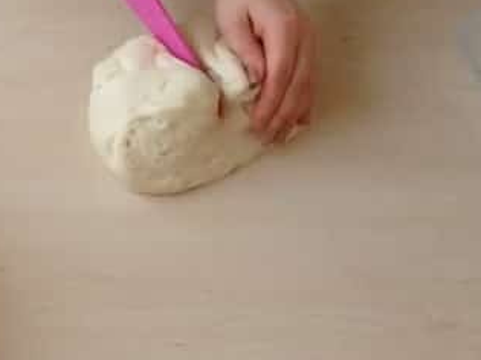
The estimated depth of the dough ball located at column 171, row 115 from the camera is 4 ft.
